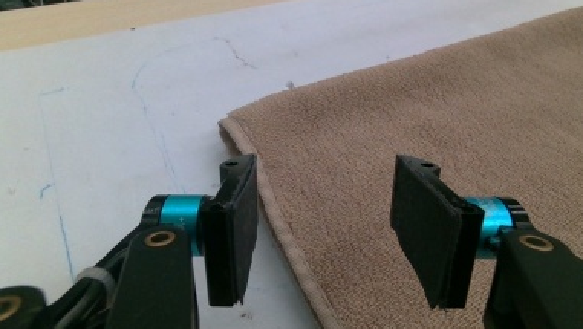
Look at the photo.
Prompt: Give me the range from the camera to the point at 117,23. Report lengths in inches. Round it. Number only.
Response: 9

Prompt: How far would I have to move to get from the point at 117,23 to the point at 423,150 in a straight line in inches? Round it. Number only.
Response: 9

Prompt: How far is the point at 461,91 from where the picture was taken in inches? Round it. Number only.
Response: 9

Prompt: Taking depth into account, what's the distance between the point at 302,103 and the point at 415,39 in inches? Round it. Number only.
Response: 5

